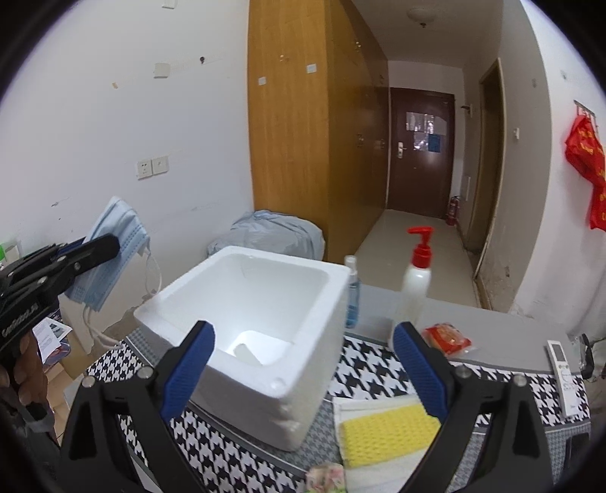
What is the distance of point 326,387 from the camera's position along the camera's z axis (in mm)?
262

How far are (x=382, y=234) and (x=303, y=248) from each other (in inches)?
65.33

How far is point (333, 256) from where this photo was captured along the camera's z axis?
1704 mm

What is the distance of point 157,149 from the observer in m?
0.89

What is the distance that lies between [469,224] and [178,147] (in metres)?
2.92

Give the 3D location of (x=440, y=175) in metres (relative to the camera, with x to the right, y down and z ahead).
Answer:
(2.134, -1.301, 3.003)

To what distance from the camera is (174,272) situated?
1171mm

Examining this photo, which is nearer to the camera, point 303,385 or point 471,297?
point 303,385

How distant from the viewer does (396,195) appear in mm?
3501

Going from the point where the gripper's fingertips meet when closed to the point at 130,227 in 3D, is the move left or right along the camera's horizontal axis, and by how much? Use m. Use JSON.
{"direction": "left", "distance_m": 0.129}

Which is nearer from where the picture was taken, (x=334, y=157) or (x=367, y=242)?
(x=334, y=157)

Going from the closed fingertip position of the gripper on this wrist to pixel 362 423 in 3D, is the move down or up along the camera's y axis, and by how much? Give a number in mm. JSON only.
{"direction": "down", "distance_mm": 154}

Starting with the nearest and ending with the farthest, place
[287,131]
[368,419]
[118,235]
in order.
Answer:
[118,235] → [368,419] → [287,131]

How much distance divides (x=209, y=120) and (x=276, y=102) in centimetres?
43.8

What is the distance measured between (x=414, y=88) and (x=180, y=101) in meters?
3.38

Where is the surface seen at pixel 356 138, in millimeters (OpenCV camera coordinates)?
(431, -972, 1675)

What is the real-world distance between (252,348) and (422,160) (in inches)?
146.58

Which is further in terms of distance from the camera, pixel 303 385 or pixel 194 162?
pixel 194 162

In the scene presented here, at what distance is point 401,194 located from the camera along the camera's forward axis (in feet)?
11.31

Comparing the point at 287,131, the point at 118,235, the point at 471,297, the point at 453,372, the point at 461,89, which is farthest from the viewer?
the point at 461,89

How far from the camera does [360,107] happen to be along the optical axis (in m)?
1.63

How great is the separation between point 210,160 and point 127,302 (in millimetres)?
928

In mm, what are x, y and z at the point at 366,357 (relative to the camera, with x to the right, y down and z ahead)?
(99, 155, 332)

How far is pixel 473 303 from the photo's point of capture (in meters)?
1.48

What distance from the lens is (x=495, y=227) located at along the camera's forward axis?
4.666 ft

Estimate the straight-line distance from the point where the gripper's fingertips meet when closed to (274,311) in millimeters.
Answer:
200

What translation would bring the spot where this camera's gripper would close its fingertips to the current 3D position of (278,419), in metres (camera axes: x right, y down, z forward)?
(-0.021, 0.092, 0.023)
